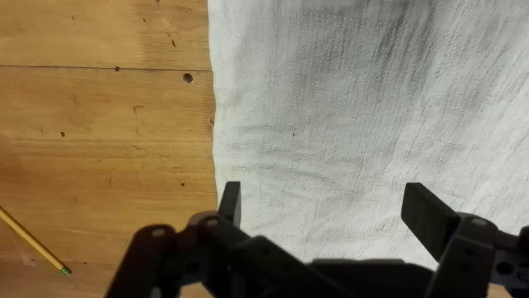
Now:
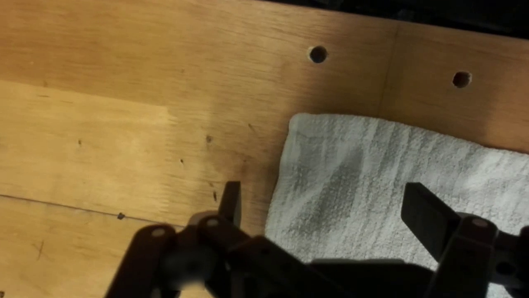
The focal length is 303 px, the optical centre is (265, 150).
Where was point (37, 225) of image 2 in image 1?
[67, 83]
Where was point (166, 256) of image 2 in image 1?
on the gripper
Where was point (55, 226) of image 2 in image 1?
[78, 82]
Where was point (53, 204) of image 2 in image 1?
[71, 67]
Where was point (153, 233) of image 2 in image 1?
on the gripper
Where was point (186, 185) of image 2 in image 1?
[152, 38]
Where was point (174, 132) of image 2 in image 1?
out of view
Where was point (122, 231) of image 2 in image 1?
[121, 79]
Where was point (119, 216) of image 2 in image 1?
[116, 68]
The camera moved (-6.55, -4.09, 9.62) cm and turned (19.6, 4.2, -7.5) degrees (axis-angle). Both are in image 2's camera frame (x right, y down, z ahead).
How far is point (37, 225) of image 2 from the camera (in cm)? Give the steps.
In image 1: (67, 83)
Lens distortion: small
With the camera's turn undone = (67, 83) rotated by (-19.6, -4.2, 7.5) degrees = (45, 160)
Disparity in y = 160 - 225 = -65 px
Pixels from centre = 160 - 150 = 10 px
Depth = (focal length * move down - pixels from centre * move ahead) / disparity = (303 * (-4.09) - 10 * 9.62) / (-65) = (-1239.27 - 96.2) / (-65) = -1335.47 / (-65) = 20.5 cm
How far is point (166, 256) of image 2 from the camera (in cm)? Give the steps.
In image 1: it moves with the camera, so can't triangulate
Depth ≈ 9.6 cm
